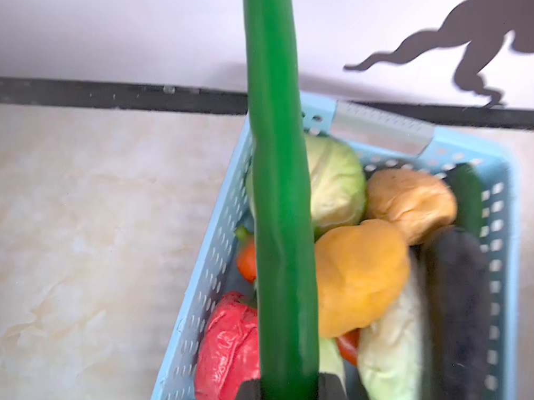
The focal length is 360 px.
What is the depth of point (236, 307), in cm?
25.1
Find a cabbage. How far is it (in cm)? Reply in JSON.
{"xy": [336, 169], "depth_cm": 25.8}
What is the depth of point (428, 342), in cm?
22.9
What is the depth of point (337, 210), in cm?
25.7
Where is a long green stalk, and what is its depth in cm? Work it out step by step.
Pixel: (276, 36)
Edges: (256, 214), (309, 213)
Size in pixels = sqrt((309 - 256)^2 + (214 - 213)^2) = 53 px
Real size ≈ 1.4 cm
Distance from the camera = focal length * real size / size in pixels = 360 * 1.4 / 53 = 9.5 cm
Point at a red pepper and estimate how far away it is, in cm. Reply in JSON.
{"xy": [230, 356], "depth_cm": 24.0}
